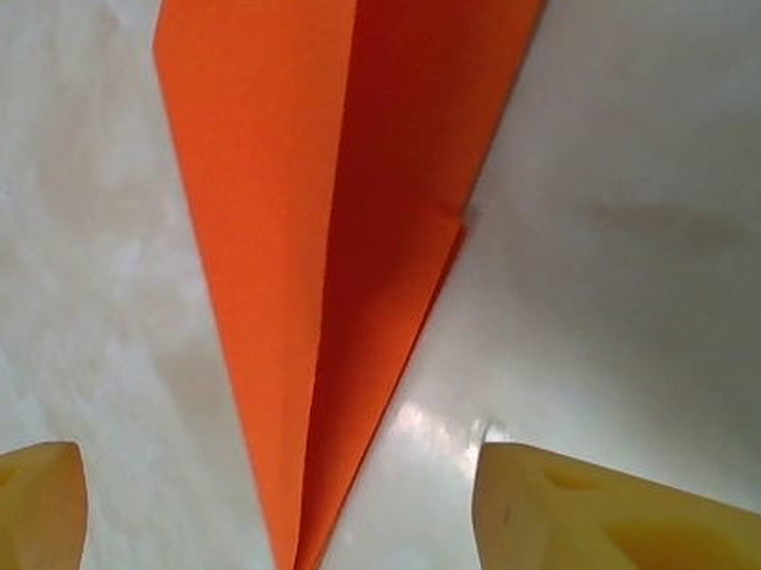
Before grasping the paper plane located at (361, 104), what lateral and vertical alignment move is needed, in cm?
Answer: 1.6 centimeters to the right and 2.9 centimeters up
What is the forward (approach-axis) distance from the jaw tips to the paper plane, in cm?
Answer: roughly 6.4 centimeters
